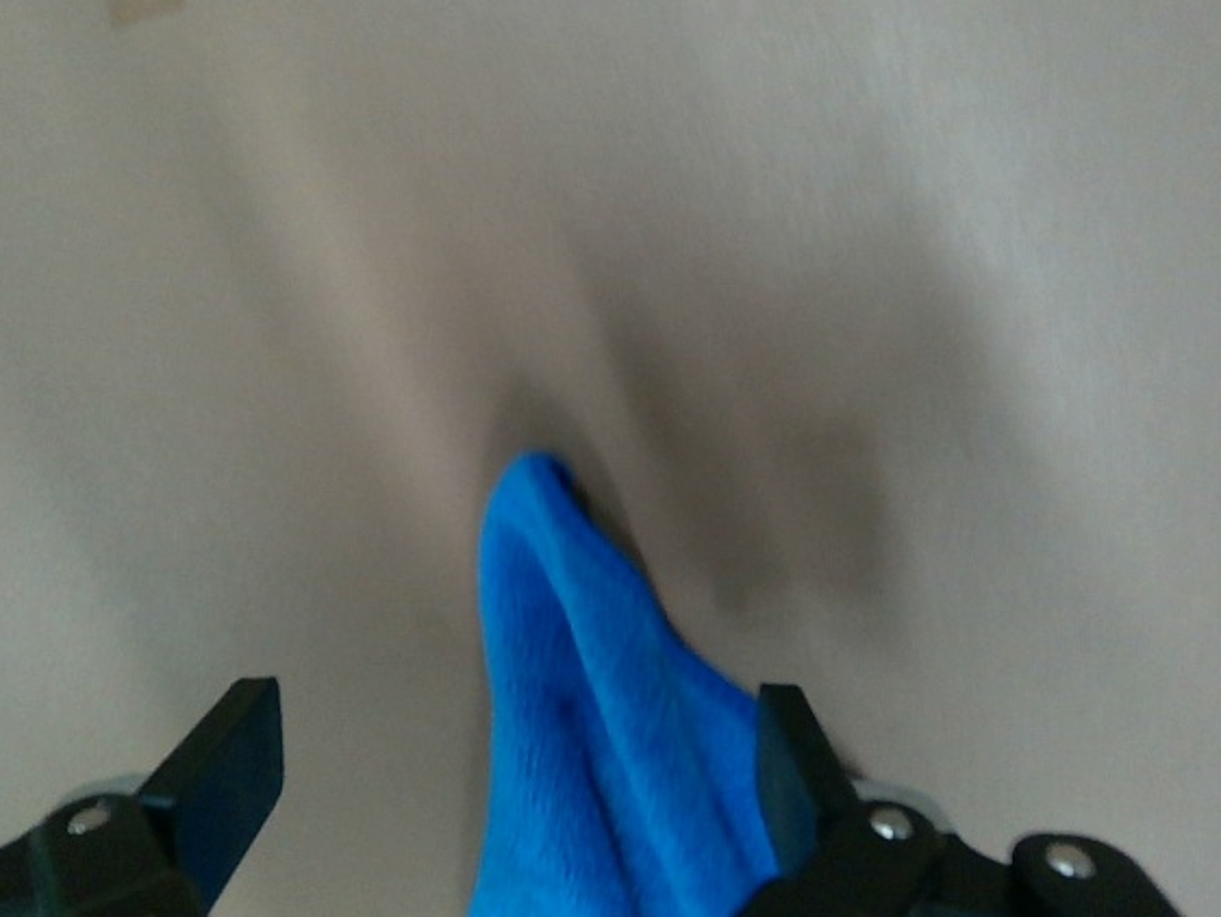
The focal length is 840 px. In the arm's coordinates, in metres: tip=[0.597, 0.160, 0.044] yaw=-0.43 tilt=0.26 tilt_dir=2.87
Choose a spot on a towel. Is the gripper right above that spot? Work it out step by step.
Towel: at (624, 809)
Going straight down, the gripper lands at: (572, 633)
Error right in the image ≈ 0.013 m
Error up in the image ≈ -0.040 m
Image right, in the arm's axes = (cos(yaw), sin(yaw)) = (cos(-0.43), sin(-0.43)) = (0.909, -0.417)
Image up, in the arm's axes = (-sin(yaw), cos(yaw)) = (0.417, 0.909)
Move = error right × image right + error up × image up = 0.013 × (0.909, -0.417) + (-0.040) × (0.417, 0.909) = (-0.005, -0.042) m
Target = tip + move = (0.597, 0.160) + (-0.005, -0.042) = (0.592, 0.118) m
Distance to move = √((-0.005)² + (-0.042)²) = 0.042 m
Lined up (within 0.02 m)? 0.042 ≥ 0.02, so no
